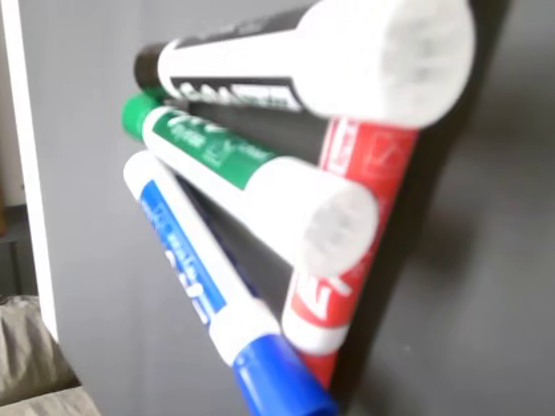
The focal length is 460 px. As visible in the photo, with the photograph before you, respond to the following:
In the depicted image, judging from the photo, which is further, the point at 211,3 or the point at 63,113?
the point at 63,113

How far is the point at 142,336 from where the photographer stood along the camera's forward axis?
0.239 m

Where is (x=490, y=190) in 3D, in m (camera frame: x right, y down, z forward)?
(0.035, -0.003, 0.079)

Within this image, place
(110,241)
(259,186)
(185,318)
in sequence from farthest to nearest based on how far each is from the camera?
(110,241) > (185,318) > (259,186)

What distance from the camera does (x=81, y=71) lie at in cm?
22.8

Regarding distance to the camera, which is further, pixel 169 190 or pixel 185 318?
pixel 185 318

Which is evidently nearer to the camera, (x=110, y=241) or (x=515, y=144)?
(x=515, y=144)

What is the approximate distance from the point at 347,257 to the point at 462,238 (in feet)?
0.075

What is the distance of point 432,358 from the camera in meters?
0.094

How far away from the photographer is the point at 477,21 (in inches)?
2.98

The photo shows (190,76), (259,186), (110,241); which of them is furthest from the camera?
(110,241)

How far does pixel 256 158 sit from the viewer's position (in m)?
0.087

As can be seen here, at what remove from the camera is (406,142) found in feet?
0.252

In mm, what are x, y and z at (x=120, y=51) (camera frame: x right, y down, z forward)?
(-63, -63, 186)

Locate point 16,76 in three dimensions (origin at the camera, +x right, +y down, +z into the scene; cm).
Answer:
(-20.5, -10.3, 35.8)

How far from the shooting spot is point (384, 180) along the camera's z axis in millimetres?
79

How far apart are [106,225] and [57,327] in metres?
0.225

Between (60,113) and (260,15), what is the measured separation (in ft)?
0.666

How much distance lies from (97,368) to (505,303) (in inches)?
12.61

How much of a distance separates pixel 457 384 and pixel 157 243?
0.454 ft

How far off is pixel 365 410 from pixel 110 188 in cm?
16.8

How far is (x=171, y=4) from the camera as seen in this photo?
0.148 m

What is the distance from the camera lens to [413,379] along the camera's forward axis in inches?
3.90
